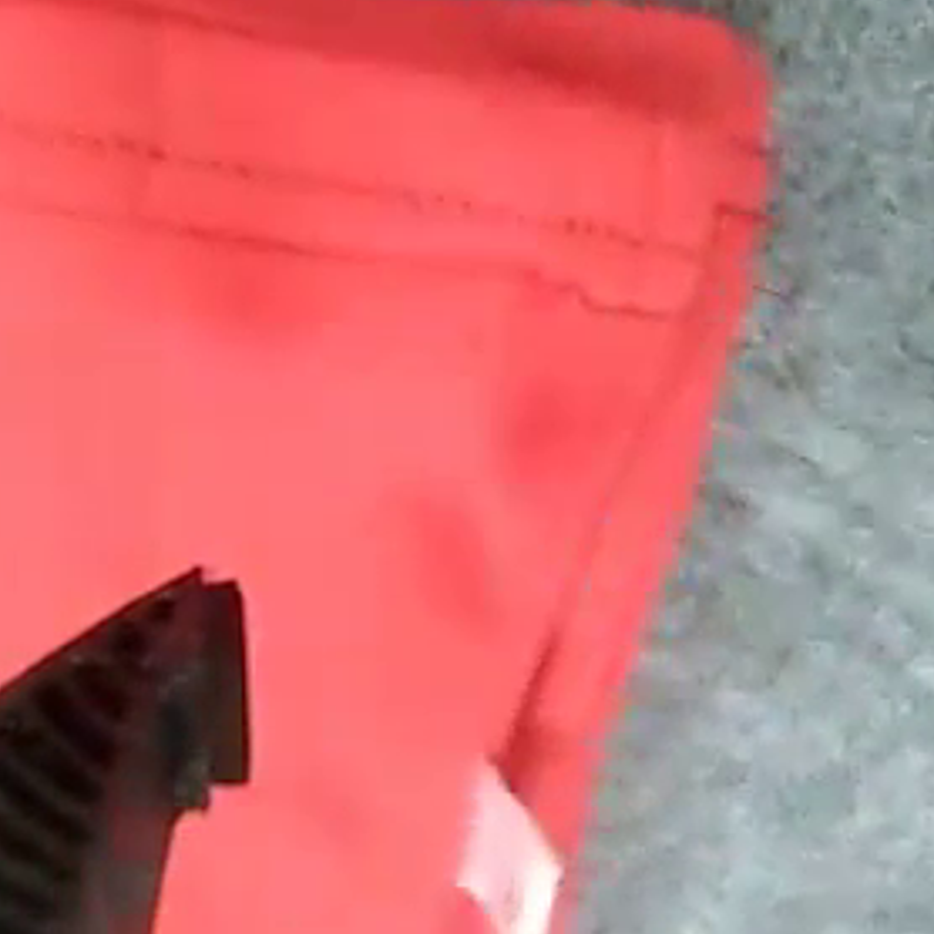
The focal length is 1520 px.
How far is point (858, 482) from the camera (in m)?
0.16
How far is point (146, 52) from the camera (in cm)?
14.8
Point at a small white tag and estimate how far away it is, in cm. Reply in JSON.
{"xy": [505, 871], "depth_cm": 19.0}
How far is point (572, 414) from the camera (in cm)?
15.9
